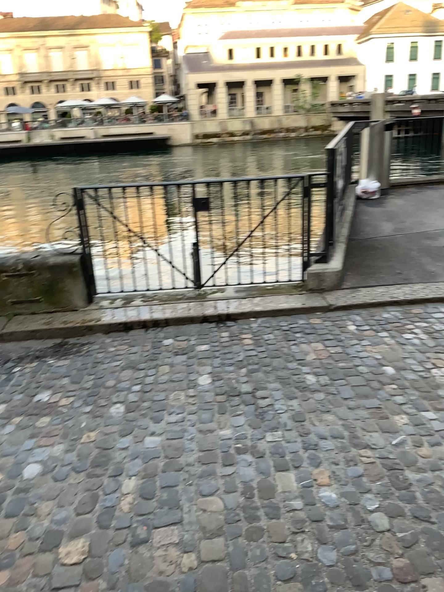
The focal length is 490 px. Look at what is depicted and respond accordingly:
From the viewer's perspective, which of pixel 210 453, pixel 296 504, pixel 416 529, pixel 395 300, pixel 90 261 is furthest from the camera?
pixel 90 261

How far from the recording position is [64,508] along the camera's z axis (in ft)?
6.83

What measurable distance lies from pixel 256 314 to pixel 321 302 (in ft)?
1.87

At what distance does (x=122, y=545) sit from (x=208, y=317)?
2.42 meters

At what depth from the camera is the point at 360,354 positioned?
3295 millimetres

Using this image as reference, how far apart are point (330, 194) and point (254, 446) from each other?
2.81m

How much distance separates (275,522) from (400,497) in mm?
528

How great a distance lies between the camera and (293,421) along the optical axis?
2.59 meters

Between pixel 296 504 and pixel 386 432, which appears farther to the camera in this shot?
pixel 386 432

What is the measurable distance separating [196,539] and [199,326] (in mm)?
2273

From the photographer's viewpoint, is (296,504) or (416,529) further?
(296,504)

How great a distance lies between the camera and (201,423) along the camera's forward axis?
104 inches

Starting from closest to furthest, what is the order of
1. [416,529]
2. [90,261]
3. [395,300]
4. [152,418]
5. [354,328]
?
1. [416,529]
2. [152,418]
3. [354,328]
4. [395,300]
5. [90,261]

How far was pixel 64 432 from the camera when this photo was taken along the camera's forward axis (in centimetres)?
265

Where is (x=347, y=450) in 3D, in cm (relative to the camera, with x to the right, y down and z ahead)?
(58, 73, 232)

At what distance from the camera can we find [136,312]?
4.23 m

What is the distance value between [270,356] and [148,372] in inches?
32.9

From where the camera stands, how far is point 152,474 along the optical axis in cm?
225

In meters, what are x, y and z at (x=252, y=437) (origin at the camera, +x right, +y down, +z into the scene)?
(0.15, 0.72, 2.48)

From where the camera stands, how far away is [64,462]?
2393mm

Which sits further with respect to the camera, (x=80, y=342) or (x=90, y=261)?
(x=90, y=261)

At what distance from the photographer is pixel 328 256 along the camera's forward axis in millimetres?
4641

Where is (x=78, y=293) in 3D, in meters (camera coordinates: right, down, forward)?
(-1.27, 0.00, 4.34)
